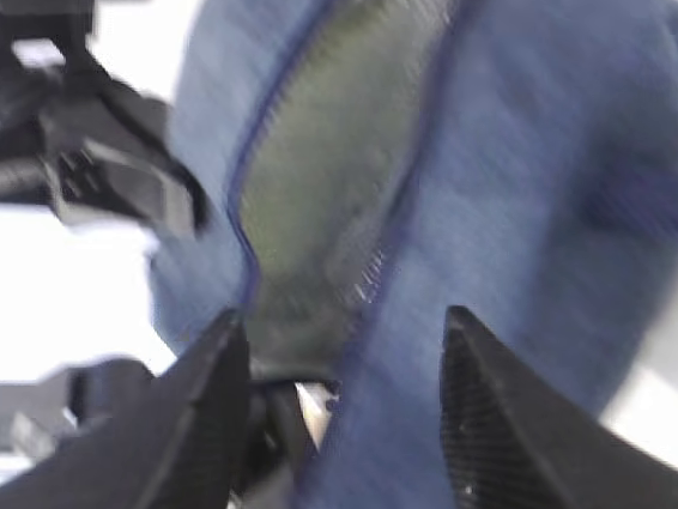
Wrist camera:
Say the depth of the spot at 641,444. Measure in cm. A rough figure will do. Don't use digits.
twenty-seven centimetres
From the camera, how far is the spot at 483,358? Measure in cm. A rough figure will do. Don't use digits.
nine centimetres
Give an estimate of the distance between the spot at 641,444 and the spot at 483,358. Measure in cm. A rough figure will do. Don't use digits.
twenty-two centimetres
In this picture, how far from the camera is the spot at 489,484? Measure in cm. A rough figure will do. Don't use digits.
nine centimetres
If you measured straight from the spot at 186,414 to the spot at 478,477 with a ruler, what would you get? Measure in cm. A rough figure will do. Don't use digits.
four centimetres
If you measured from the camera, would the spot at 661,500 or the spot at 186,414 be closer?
the spot at 661,500
